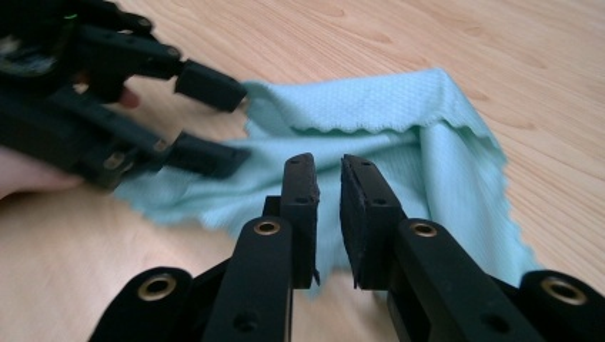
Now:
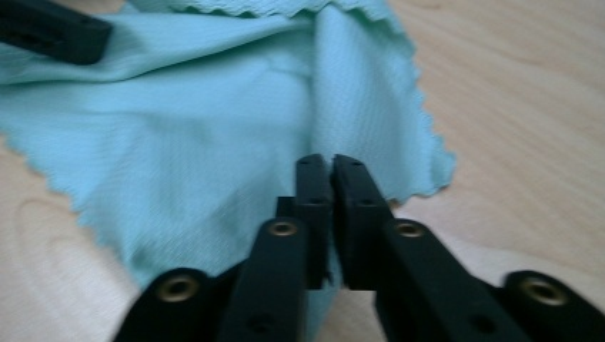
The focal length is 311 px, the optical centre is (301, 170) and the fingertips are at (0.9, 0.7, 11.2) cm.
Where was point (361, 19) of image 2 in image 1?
[466, 136]
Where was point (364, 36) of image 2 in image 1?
[467, 150]
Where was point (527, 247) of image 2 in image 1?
out of view
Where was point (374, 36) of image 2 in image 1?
[474, 151]
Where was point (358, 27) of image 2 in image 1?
[463, 143]
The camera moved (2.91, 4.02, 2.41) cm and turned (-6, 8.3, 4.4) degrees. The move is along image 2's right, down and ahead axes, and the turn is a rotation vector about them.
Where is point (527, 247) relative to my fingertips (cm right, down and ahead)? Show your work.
In image 1: out of view, so can't triangulate
Estimated depth ≈ 12.6 cm
Right of the camera = (x - centre x) · depth / focal length = (527 - 301) · 12.6 / 311 = 9.2 cm
Down from the camera = (y - centre y) · depth / focal length = (247 - 170) · 12.6 / 311 = 3.1 cm
Offset = (right, down, depth) - fingertips = (9.2, 3.1, 12.6) - (0.9, 0.7, 11.2) = (8.3, 2.4, 1.4) cm
Between the fingers? no
